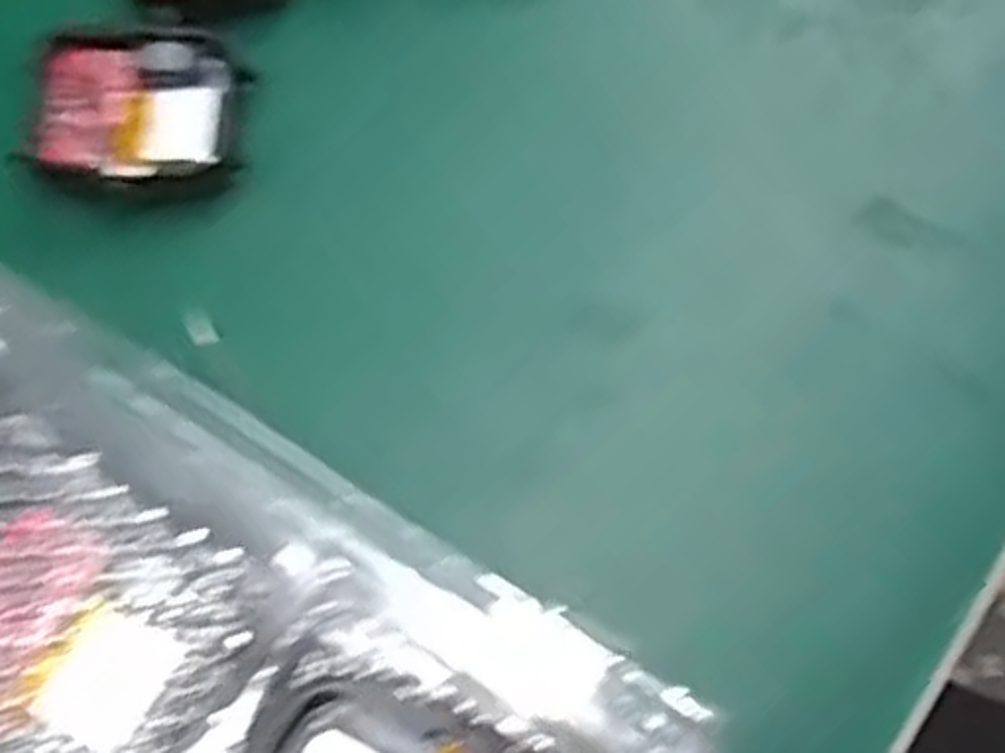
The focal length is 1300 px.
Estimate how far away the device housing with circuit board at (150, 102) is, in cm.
28.1
